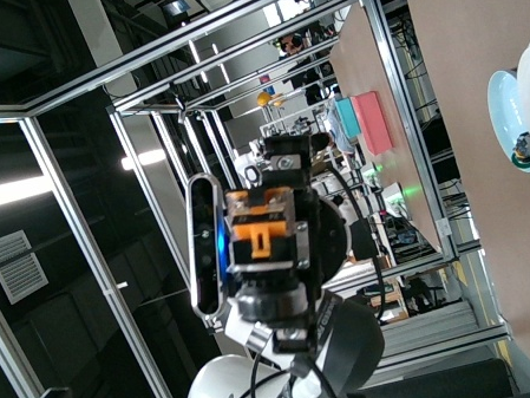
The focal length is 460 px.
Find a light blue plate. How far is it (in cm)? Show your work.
Location: (506, 116)
Opposite edges: (498, 72), (518, 168)
Size in the image = √((518 - 498)² + (168 - 72)²) = 98 px
Physical size ≈ 16.8 cm
Depth = focal length · physical size / size in the image = 460 · 16.8 / 98 = 78.9 cm
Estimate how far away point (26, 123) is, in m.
1.340
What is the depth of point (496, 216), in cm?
112.9
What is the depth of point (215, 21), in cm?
118.7
